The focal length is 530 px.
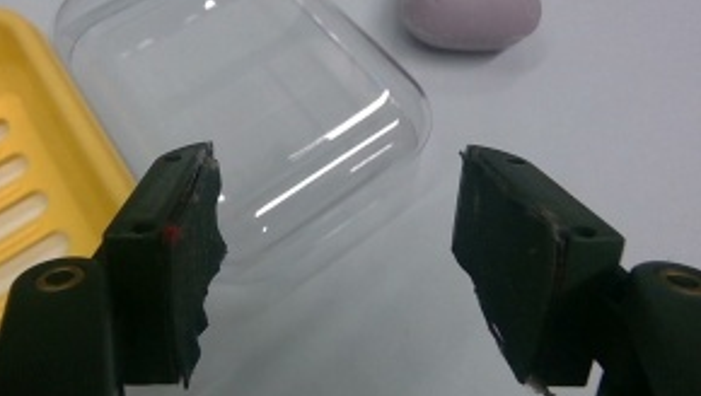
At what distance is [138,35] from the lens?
203mm

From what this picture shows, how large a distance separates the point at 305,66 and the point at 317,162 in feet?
0.142

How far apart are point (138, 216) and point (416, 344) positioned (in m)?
0.110

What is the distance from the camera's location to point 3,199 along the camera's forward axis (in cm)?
15.8

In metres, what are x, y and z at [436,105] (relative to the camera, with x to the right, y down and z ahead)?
(0.032, -0.035, 0.201)

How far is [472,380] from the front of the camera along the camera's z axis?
0.160 m

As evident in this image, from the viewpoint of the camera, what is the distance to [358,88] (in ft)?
0.657

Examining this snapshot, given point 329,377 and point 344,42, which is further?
point 344,42

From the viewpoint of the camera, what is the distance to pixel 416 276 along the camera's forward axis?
172 mm

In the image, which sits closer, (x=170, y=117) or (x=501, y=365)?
(x=501, y=365)

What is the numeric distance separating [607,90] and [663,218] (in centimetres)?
5.3

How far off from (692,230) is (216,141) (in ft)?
0.540

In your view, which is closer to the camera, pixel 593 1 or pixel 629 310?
pixel 629 310

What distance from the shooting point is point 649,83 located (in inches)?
8.42

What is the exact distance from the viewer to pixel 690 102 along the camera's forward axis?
0.694 ft

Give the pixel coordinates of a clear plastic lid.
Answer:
(250, 85)

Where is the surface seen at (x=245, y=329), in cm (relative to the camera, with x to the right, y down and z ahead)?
(-3.2, 4.0, 16.0)

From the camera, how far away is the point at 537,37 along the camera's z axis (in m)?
0.219
